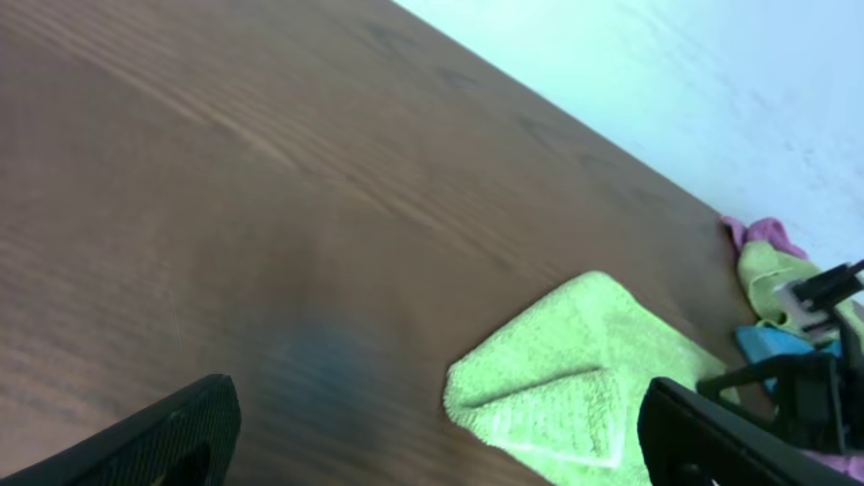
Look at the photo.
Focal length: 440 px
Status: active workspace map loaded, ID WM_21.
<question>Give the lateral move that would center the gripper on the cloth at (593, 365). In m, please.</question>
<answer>0.123 meters to the right</answer>
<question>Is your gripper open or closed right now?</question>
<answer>It is open.</answer>
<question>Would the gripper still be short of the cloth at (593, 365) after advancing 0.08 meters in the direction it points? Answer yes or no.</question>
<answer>yes</answer>
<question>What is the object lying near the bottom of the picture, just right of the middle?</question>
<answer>It is a light green cloth with one part folded over.</answer>
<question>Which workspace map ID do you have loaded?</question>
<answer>The loaded workspace map ID is WM_21.</answer>
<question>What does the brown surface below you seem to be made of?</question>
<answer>Wood, or a wood-look material.</answer>
